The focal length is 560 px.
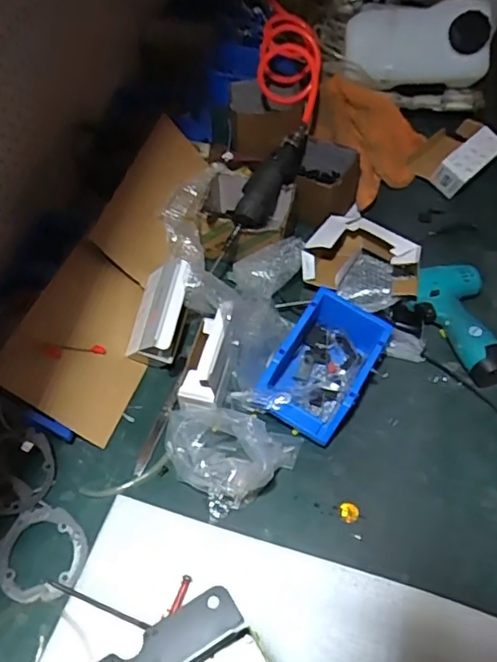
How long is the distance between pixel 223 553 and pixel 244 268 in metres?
0.424

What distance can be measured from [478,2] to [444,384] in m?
0.688

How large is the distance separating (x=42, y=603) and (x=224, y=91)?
88.1 centimetres

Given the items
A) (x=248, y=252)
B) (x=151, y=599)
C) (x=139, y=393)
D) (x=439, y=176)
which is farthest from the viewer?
(x=439, y=176)

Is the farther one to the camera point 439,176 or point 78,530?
point 439,176

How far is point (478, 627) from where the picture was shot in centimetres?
56.1

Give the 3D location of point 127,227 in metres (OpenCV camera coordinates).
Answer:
(-0.174, -0.150, 0.801)

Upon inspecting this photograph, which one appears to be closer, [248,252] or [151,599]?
[151,599]

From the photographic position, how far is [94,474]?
0.725 meters

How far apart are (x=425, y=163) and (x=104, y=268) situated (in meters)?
0.626

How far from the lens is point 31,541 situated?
669 millimetres

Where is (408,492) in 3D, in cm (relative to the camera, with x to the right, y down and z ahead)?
(19.9, 20.1, 69.8)

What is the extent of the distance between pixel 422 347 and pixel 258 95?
0.547 meters

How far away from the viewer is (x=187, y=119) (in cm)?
102.0

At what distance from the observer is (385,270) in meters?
0.842

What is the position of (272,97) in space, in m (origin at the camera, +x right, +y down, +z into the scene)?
(0.042, -0.418, 1.001)

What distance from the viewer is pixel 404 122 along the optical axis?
1038 mm

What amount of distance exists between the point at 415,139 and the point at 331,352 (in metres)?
0.499

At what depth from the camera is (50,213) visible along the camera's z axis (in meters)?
0.877

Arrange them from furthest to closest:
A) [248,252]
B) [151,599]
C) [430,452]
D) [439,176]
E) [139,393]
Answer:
[439,176] > [248,252] > [139,393] > [430,452] > [151,599]

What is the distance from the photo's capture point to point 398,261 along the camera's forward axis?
781 millimetres

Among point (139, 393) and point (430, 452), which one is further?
point (139, 393)

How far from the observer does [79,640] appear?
1.992ft
